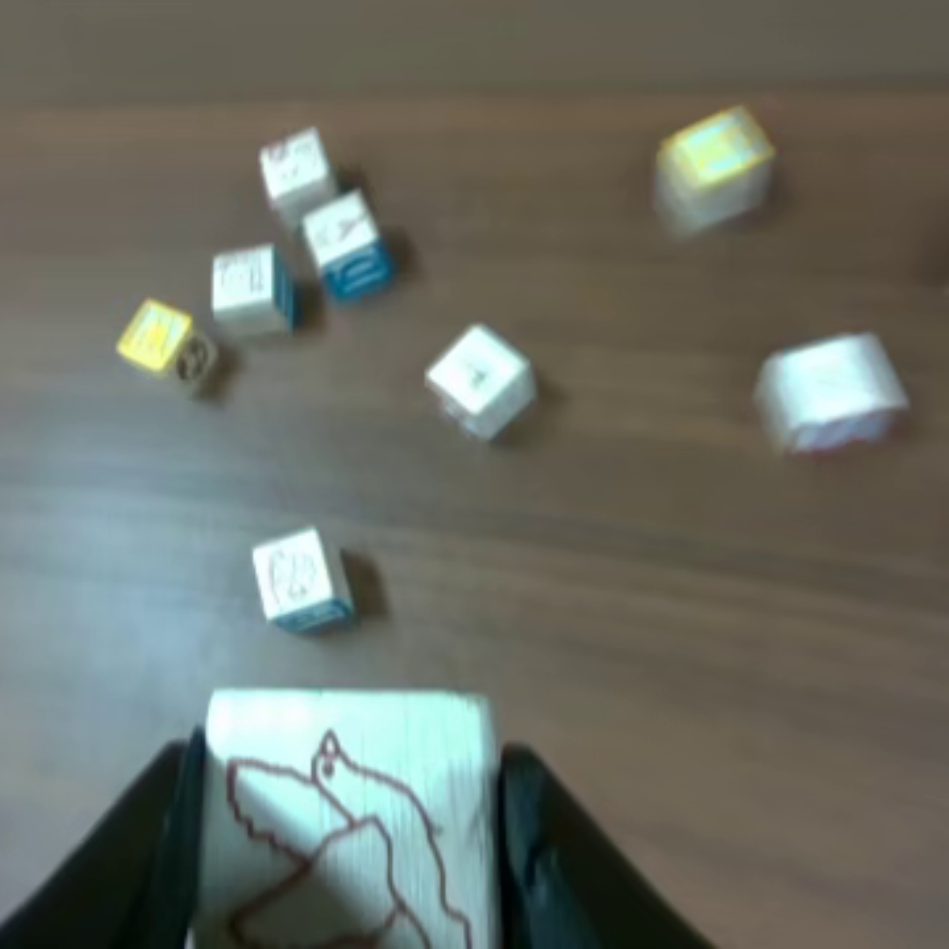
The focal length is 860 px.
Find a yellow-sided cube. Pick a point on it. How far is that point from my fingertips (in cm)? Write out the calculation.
Where the fingertips would meet: pixel (351, 786), depth ≈ 9.5 cm
Yellow-sided cube: pixel (164, 346), depth ≈ 39.7 cm
Forward = object depth − fingertip depth = 39.7 − 9.5 = 30.2 cm
Right of the fingertips ≈ -8.7 cm
Down from the fingertips ≈ -9.3 cm
Total distance = √(forward² + right² + down²) = √(30.2² + (-8.7)² + (-9.3)²) = 32.8 cm
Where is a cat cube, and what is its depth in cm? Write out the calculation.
Pixel: (481, 380)
Edge pixels: (449, 349), (516, 416)
Size in the image = √((516 − 449)² + (416 − 349)²) = 95 px
Real size ≈ 4.0 cm
Distance = focal length × real size / size in the image = 860 × 4.0 / 95 = 36.2 cm
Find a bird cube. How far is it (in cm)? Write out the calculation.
Pixel: (831, 399)
Edge pixels: (761, 415), (895, 376)
Size in the image = √((895 − 761)² + (415 − 376)²) = 140 px
Real size ≈ 4.9 cm
Distance = focal length × real size / size in the image = 860 × 4.9 / 140 = 30.1 cm
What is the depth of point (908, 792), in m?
0.283
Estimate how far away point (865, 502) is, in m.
0.318
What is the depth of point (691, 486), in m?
0.338
